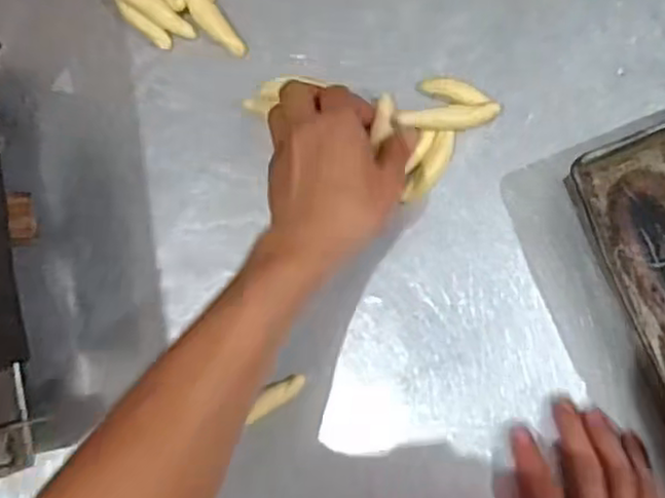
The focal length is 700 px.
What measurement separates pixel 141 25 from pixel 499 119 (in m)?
0.299

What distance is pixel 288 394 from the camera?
0.540 meters

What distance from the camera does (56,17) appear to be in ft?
1.987

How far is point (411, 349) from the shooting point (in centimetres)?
54.3

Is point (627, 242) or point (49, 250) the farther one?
point (49, 250)

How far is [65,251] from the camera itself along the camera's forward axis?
0.593m

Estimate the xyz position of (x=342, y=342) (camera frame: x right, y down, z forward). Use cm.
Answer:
(1.0, 7.1, 54.6)

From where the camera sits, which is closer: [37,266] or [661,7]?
[661,7]

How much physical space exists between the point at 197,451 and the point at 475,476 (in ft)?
0.763

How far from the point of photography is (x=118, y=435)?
0.375 metres

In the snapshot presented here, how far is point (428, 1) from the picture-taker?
22.32 inches

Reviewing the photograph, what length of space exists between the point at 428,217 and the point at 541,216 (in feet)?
0.296

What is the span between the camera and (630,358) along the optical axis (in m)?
0.516

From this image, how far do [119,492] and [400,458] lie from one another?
0.235 m

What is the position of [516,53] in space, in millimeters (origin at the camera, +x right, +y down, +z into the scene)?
(152, -161, 552)

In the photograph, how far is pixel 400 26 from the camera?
1.872 feet

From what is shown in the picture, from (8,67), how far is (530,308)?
46.1cm

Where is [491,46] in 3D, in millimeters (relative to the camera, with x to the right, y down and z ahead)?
(132, -167, 556)

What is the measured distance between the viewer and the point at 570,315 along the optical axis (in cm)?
52.3

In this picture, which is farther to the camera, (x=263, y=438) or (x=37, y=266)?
(x=37, y=266)

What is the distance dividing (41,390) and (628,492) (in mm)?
443
